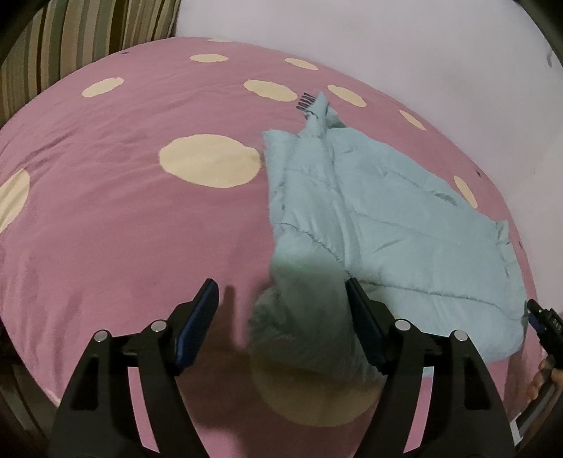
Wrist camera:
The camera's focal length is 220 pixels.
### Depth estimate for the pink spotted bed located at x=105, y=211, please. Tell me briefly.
It's about 0.143 m away.

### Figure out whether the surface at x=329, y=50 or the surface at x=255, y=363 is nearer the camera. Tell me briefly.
It looks like the surface at x=255, y=363 is nearer.

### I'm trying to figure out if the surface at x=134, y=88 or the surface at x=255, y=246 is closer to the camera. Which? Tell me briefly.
The surface at x=255, y=246.

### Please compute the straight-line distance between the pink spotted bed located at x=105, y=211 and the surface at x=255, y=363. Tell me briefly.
0.168 m

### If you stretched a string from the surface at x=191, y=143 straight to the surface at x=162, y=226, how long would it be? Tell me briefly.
It's about 0.112 m.

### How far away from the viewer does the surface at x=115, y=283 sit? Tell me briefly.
It's about 0.119 m away.

